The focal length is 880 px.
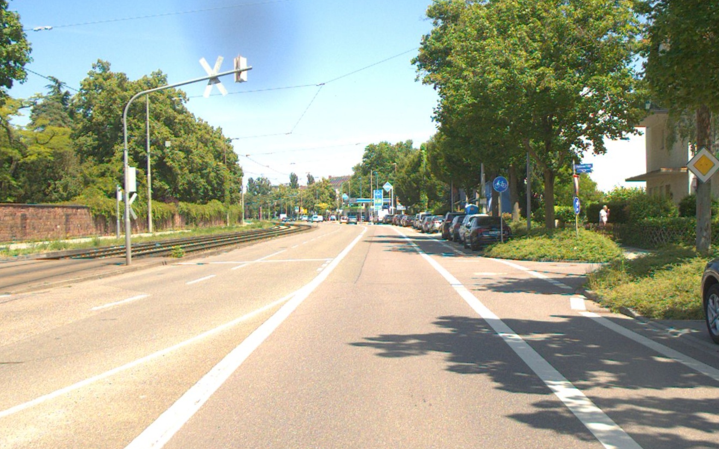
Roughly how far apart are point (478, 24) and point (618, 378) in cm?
2713

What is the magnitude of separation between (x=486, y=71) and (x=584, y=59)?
635cm

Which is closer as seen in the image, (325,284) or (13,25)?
(325,284)

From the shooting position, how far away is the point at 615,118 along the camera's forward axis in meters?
35.7

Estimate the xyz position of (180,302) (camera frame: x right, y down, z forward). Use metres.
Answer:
(-3.31, 1.37, 16.59)

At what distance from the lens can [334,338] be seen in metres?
11.1

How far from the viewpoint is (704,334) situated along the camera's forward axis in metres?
11.6

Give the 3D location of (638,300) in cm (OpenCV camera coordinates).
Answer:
(465, 122, 1453)

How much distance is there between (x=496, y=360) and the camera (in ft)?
30.9

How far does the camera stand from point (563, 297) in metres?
17.3

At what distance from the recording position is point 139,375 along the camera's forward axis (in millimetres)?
8836

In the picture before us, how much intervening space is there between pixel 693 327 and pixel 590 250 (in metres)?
19.0

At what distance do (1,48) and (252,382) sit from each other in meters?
33.7

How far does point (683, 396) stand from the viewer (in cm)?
756

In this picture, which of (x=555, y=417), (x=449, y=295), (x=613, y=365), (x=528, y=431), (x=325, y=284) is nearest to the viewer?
(x=528, y=431)

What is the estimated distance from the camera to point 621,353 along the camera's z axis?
395 inches

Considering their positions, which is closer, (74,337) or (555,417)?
(555,417)

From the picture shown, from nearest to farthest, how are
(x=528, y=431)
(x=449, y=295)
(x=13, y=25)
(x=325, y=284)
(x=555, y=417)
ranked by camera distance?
(x=528, y=431)
(x=555, y=417)
(x=449, y=295)
(x=325, y=284)
(x=13, y=25)

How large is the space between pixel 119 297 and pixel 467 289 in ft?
23.4

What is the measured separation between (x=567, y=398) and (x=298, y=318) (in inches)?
252

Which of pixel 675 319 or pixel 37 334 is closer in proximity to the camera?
pixel 37 334

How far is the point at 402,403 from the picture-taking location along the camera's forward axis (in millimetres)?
7192

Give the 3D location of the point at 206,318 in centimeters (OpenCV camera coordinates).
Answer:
(-233, 137, 1366)
